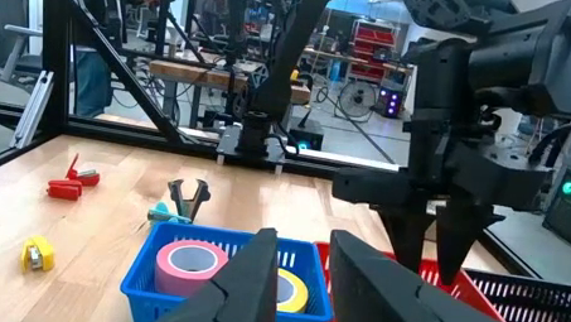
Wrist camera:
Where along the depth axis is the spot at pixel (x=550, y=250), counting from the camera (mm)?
about 2959 millimeters
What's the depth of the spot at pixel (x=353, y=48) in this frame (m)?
about 4.288 meters
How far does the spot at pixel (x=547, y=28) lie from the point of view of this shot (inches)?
about 11.2 inches
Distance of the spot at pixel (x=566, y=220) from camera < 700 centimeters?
yep
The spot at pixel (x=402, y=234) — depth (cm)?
about 35.4 centimeters
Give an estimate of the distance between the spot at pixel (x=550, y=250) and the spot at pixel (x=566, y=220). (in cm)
about 51.5 centimeters
